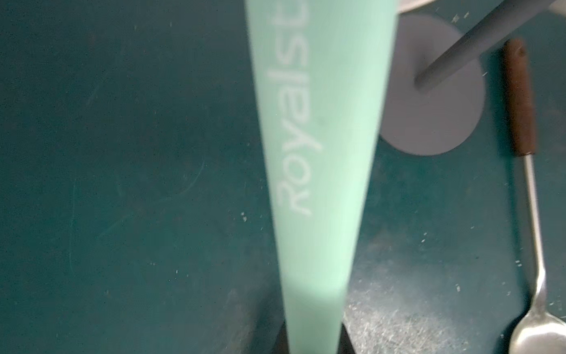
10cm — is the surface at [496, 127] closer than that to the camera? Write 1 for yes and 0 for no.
0
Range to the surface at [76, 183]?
25.5cm
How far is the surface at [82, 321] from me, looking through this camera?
24.5cm
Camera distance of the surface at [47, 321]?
24.4cm
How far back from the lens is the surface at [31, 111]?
26.0cm
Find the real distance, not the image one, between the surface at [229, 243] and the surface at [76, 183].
13.9cm
